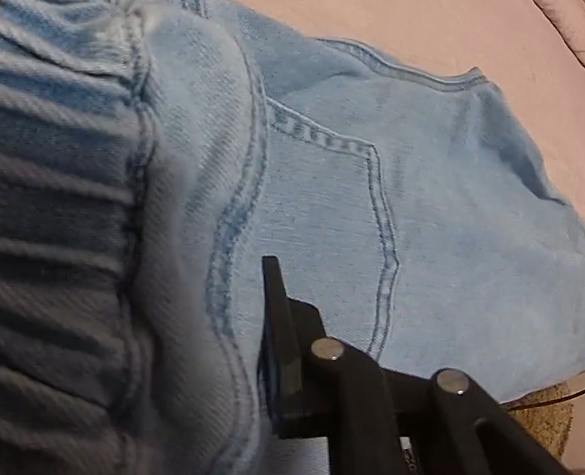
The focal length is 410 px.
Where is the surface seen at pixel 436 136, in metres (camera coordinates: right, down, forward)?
(0.082, -0.054, 0.217)

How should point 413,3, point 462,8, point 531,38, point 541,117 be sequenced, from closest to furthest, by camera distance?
point 413,3
point 462,8
point 541,117
point 531,38

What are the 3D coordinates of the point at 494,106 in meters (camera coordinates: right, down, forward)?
(0.138, -0.080, 0.241)

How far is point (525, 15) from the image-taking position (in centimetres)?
51.5

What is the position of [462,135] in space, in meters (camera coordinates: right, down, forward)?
(0.106, -0.058, 0.232)

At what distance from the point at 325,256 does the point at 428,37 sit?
20.6 centimetres

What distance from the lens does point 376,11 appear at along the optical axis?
23.2 centimetres

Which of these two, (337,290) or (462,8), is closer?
(337,290)

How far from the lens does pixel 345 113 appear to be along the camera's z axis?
0.587 ft

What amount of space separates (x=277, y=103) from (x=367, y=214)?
6.1 cm

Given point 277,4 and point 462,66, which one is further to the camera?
point 462,66

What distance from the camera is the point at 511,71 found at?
1.209 ft

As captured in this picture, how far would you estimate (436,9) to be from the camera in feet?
0.968

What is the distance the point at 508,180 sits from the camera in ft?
0.902

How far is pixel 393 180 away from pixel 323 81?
0.057 meters

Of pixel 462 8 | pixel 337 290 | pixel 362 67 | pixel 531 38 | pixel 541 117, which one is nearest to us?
pixel 337 290

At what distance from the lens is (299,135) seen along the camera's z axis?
162 millimetres

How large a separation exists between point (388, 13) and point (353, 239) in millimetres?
170

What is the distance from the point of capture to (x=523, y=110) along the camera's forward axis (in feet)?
1.168

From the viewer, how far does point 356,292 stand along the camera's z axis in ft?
0.543

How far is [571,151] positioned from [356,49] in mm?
432

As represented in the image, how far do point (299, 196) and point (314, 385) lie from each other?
93mm
